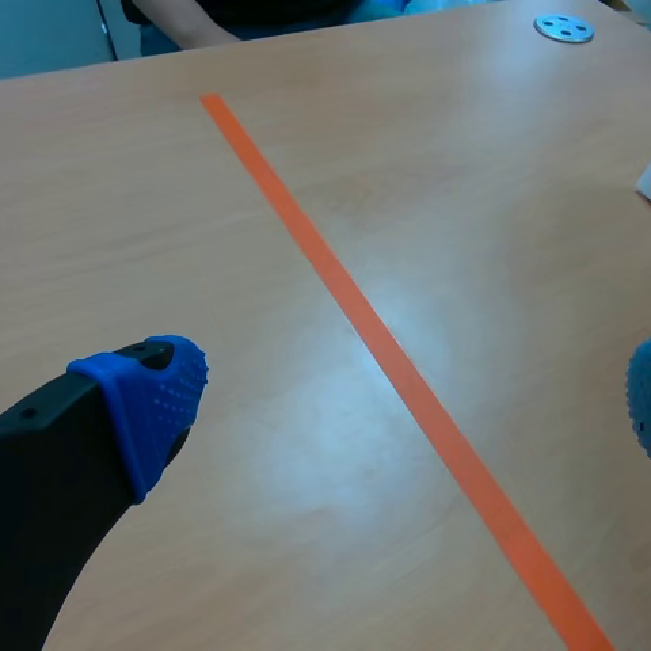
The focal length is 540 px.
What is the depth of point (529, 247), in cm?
40.7
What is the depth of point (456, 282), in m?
0.380
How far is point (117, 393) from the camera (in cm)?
8.4
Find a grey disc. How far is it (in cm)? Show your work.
Position in the image: (564, 27)
Edges: (534, 24), (593, 31)
Apparent size = √((593 − 534)² + (31 − 24)²) = 59 px
True size ≈ 7.1 cm
Depth = focal length × true size ÷ apparent size = 540 × 7.1 ÷ 59 = 65.0 cm
